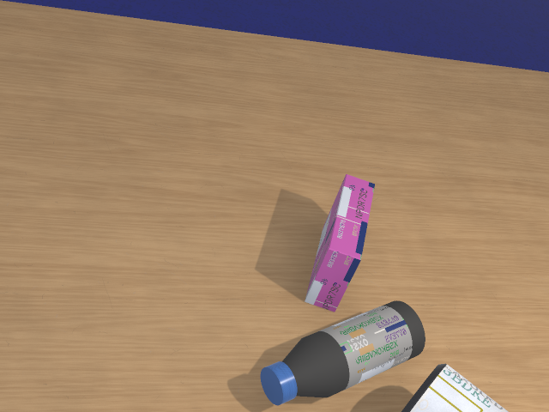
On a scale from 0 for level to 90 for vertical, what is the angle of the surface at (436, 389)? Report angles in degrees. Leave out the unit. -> 13
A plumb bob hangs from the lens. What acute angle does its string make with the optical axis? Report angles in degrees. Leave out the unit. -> 47
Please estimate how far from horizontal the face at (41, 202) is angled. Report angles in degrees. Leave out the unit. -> 0
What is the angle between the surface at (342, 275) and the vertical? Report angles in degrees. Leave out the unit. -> 0
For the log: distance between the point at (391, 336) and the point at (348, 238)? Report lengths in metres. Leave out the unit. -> 0.09
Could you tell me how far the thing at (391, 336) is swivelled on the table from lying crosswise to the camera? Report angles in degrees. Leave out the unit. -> 33
